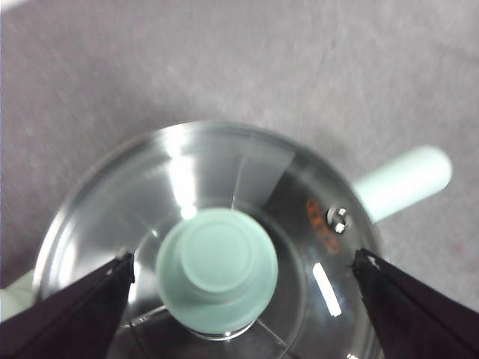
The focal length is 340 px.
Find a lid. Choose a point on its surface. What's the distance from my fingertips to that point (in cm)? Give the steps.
Where the fingertips would meet: pixel (247, 261), depth ≈ 12.3 cm
Lid: pixel (180, 171), depth ≈ 18.1 cm
Forward = object depth − fingertip depth = 18.1 − 12.3 = 5.8 cm
Right of the fingertips ≈ -3.5 cm
Down from the fingertips ≈ -3.4 cm
Straight-line distance = √(forward² + right² + down²) = √(5.8² + (-3.5)² + (-3.4)²) = 7.6 cm
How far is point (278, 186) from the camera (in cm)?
18.4
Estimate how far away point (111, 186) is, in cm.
17.0
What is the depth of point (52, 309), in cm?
8.4
